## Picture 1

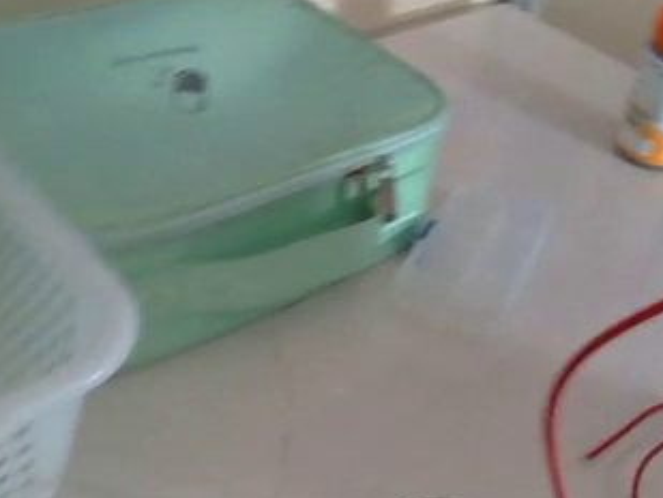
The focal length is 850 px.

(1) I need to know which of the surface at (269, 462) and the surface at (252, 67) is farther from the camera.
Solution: The farther one is the surface at (252, 67).
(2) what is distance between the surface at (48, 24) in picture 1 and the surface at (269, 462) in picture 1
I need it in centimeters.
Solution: Just about 29.1cm.
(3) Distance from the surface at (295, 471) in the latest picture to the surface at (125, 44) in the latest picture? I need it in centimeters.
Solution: It comes to 26.9cm.
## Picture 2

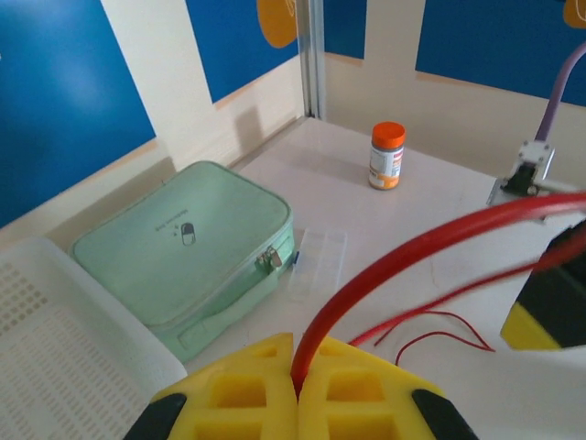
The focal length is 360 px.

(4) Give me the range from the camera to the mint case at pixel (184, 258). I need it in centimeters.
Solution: It's about 45.4cm away.
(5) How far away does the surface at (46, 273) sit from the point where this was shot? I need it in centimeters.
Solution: 47.2cm, roughly.
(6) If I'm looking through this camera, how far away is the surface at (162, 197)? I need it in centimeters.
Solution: It's about 53.2cm away.
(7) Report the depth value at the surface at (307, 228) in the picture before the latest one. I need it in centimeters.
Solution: About 44.2cm from the camera.
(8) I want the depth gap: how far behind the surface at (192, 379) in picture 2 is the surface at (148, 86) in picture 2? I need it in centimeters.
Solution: Just about 47.5cm.
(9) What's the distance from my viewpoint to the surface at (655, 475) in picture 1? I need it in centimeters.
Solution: I'd say 39.6cm.
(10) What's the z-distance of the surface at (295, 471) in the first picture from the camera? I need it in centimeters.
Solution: I'd estimate 38.9cm.
